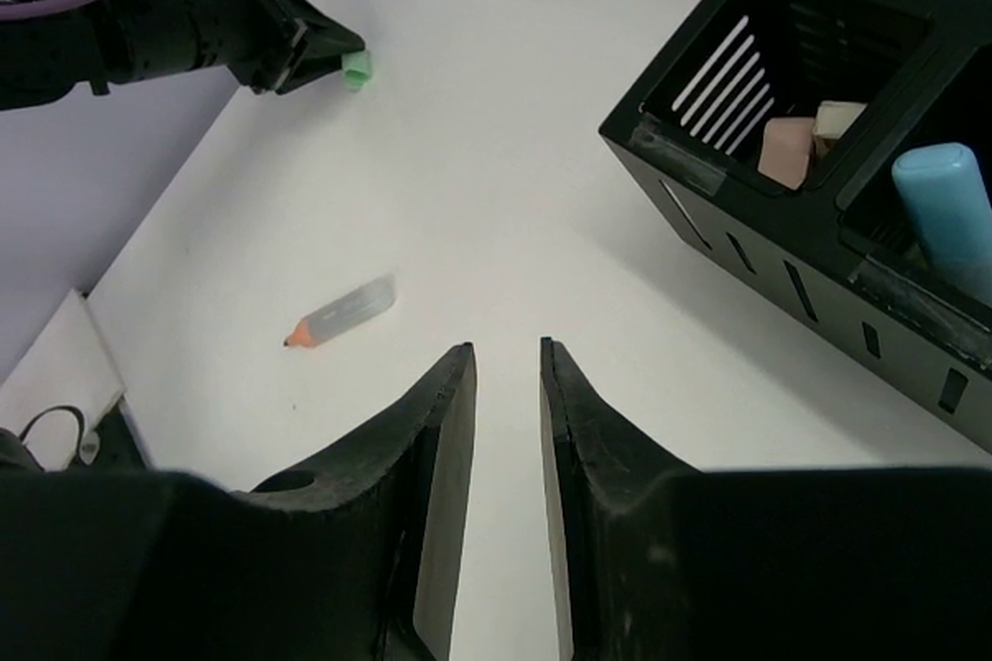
1. How far sideways must you move the gripper to be aligned with the organizer near 806,23?
right by 0.121 metres
2. What's the distance between the gripper's fingertips and the marker near 374,298?
approximately 0.336 metres
3. Along the gripper's forward direction, how far do the fingertips have left to the organizer near 806,23?
approximately 0.168 metres
